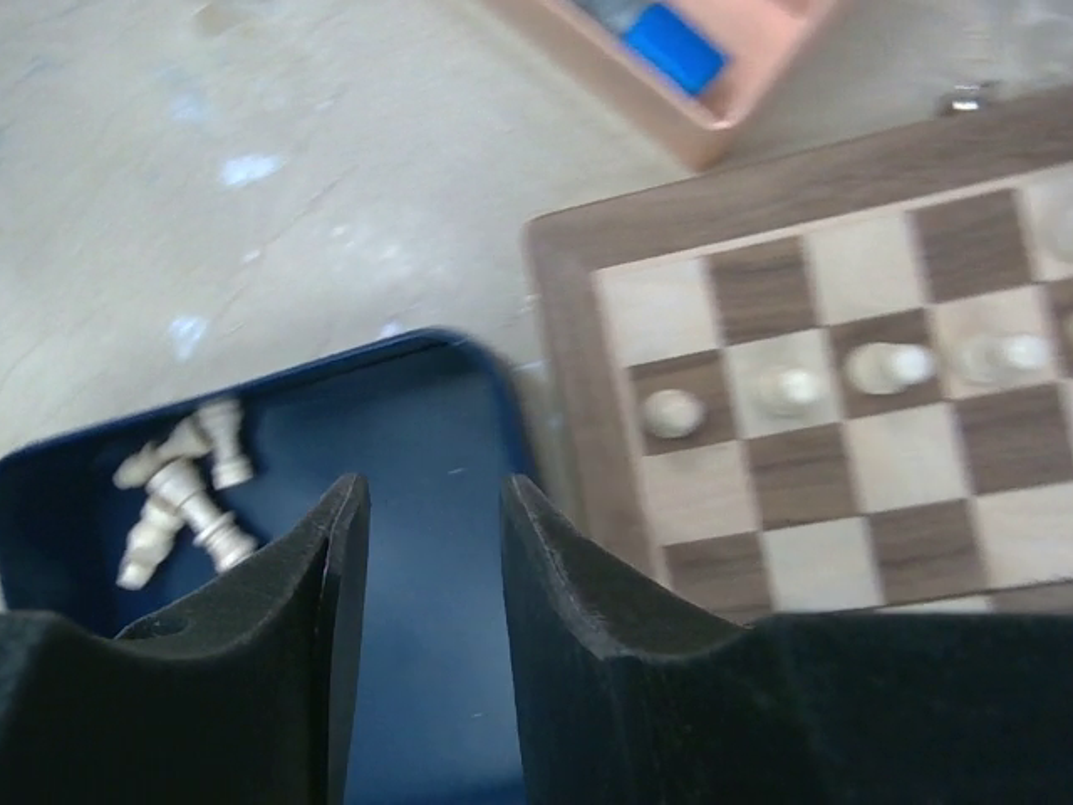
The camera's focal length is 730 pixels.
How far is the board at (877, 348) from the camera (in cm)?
21.3
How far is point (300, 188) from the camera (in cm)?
28.3
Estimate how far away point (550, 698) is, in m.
0.078
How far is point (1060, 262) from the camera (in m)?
0.212
